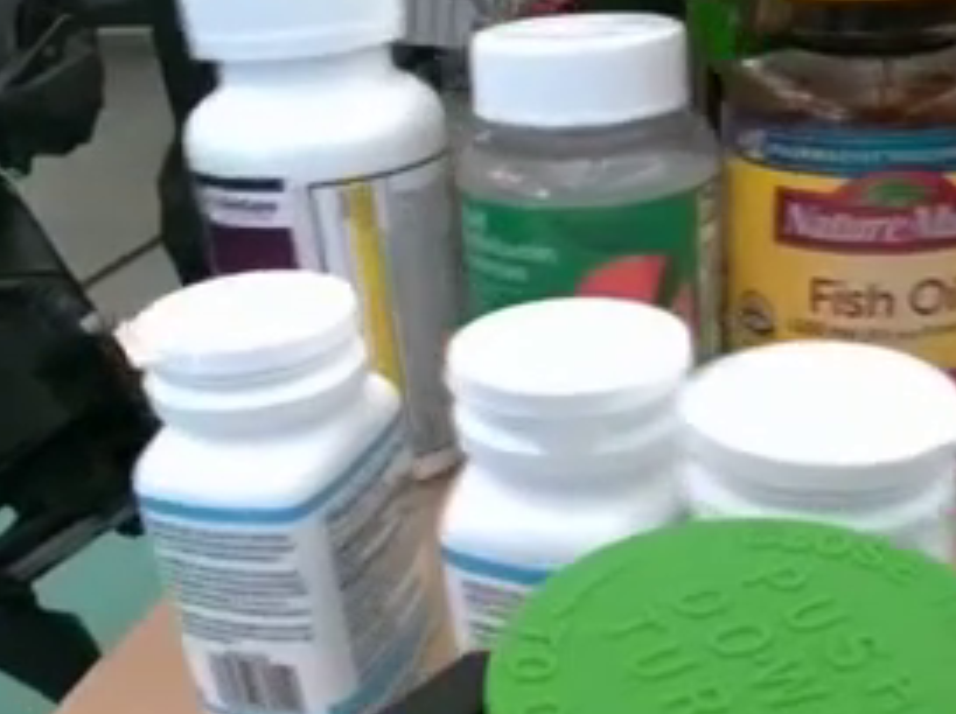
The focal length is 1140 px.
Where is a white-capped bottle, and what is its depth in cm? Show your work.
Location: (267, 477)
Edges: (144, 527), (404, 489)
Span in the image = sqrt((404 - 144)^2 + (527 - 489)^2) = 263 px
Actual span: about 4.9 cm
Depth = focal length * actual span / span in the image = 1140 * 4.9 / 263 = 21.2 cm
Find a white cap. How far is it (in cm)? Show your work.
Location: (586, 68)
Edges: (475, 78), (684, 62)
Span in the image = sqrt((684 - 475)^2 + (78 - 62)^2) = 210 px
Actual span: about 4.8 cm
Depth = focal length * actual span / span in the image = 1140 * 4.8 / 210 = 26.1 cm
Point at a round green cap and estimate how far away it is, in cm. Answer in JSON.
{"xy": [765, 701], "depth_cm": 8.5}
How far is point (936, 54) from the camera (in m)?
0.253
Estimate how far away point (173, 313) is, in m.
0.208
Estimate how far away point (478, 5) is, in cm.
256.9
